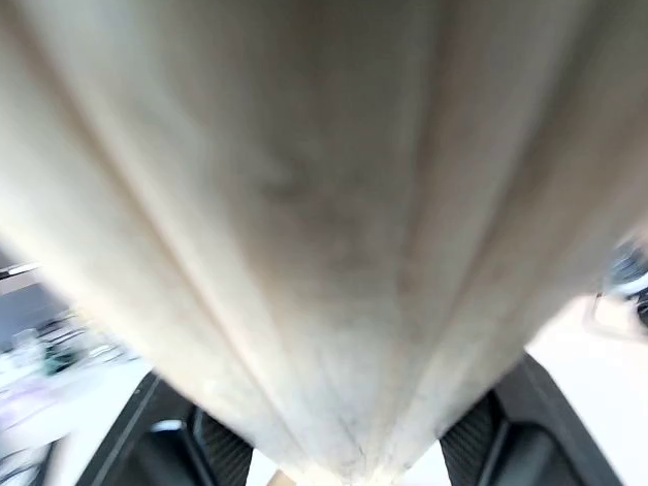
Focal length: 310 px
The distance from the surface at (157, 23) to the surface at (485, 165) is 4 cm.
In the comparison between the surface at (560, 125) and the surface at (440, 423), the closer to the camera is the surface at (560, 125).
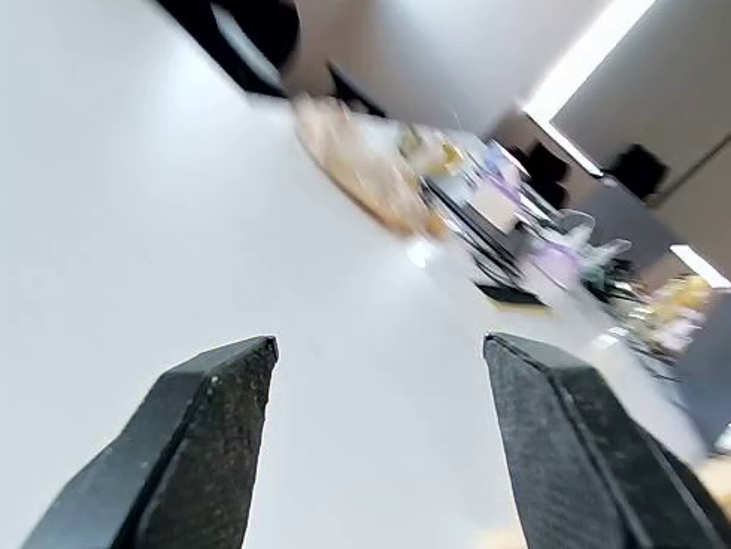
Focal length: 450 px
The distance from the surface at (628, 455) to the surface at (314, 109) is 57 cm.
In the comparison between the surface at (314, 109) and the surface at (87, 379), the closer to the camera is the surface at (87, 379).
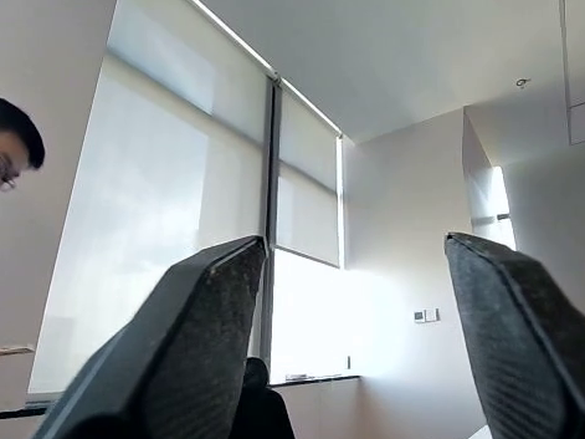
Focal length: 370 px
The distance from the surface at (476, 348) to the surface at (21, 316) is 134 cm.
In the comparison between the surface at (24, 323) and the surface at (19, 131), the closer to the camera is the surface at (19, 131).
